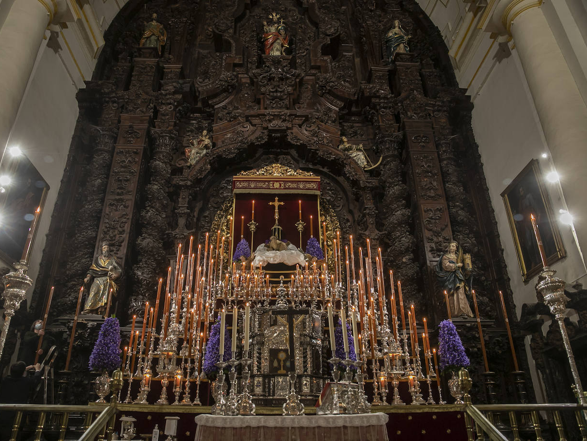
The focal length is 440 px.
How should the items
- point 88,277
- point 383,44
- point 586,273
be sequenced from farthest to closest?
point 383,44 > point 88,277 > point 586,273

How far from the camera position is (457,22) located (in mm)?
13540

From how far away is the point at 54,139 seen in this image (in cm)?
1042

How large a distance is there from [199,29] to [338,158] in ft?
23.0

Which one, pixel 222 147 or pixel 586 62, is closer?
pixel 586 62

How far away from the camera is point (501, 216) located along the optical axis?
34.8 feet

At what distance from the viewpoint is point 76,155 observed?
11.1 m

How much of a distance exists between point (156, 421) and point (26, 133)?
6.71 meters

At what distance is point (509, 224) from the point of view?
10171mm

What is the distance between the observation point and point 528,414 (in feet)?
23.9

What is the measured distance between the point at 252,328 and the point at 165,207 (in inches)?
188

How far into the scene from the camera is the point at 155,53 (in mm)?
12692

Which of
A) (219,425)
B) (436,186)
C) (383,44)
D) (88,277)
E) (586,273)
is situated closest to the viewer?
(219,425)

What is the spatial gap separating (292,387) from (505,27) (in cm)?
876

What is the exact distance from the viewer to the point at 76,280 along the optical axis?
9438mm

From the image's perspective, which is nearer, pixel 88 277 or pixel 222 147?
pixel 88 277

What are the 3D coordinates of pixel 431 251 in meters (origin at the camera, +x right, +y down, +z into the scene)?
(3.06, 0.67, 9.87)

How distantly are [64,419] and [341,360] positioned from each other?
118 inches

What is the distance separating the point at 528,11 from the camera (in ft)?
28.9

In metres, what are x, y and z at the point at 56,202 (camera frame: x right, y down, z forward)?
(-5.54, -0.41, 10.26)

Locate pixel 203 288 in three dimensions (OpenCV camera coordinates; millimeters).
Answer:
(-1704, 1273, 8339)

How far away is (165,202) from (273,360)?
18.0ft

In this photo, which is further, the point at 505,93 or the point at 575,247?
the point at 505,93
